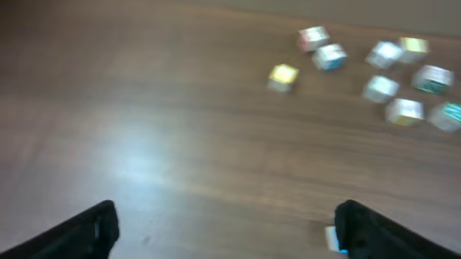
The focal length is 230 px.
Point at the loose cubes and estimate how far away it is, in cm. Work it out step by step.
Pixel: (382, 87)
Edges: (374, 102), (385, 77)
Size in pixels = sqrt((385 - 374)^2 + (102 - 77)^2) = 27 px
Actual size ≈ 4.3 cm
Distance from the camera = focal length * actual size / size in pixels = 230 * 4.3 / 27 = 36.6 cm
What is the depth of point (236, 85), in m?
0.420
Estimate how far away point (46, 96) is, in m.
0.422
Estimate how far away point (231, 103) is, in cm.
40.5
